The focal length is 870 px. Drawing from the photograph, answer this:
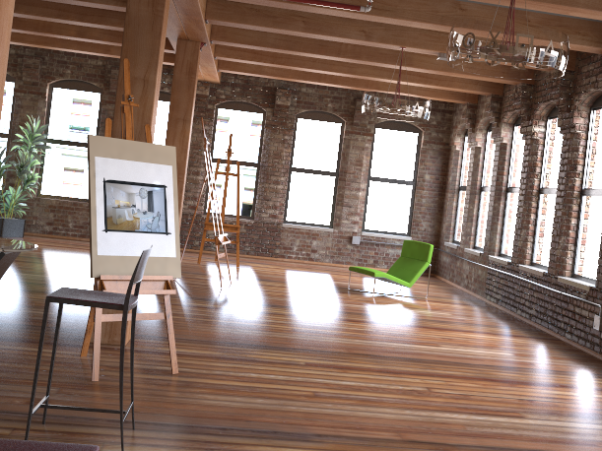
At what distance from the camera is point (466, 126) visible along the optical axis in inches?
578

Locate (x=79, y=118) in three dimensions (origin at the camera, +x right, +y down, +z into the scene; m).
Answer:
(-3.98, -1.94, 16.09)

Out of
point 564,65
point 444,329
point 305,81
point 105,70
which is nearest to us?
point 564,65

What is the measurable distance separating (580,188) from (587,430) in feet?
16.1

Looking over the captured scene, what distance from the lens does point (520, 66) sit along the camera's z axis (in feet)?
19.8

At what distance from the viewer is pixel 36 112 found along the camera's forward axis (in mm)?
15865

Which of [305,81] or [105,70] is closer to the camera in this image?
[305,81]

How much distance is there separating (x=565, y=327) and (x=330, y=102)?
25.3 feet

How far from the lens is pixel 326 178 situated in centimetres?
1641

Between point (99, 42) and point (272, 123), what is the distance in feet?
13.6

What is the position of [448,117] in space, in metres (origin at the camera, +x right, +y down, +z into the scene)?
(2.79, -2.04, 16.29)

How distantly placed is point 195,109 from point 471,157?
5.07 metres

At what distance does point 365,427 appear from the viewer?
205 inches

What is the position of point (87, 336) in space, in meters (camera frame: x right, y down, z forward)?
(-1.50, 0.78, 6.38)

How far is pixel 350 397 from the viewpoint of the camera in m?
5.95

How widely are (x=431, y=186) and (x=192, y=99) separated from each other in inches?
255

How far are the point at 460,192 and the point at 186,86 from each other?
21.1 feet

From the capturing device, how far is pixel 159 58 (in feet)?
22.5

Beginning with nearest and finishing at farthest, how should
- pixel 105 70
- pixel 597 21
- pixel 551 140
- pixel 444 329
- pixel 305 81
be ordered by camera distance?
1. pixel 597 21
2. pixel 444 329
3. pixel 551 140
4. pixel 305 81
5. pixel 105 70

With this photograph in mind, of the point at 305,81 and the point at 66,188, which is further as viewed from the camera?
the point at 66,188

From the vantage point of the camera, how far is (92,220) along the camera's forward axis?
5.84m

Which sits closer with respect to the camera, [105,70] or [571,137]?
[571,137]

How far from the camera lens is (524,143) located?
11794 mm
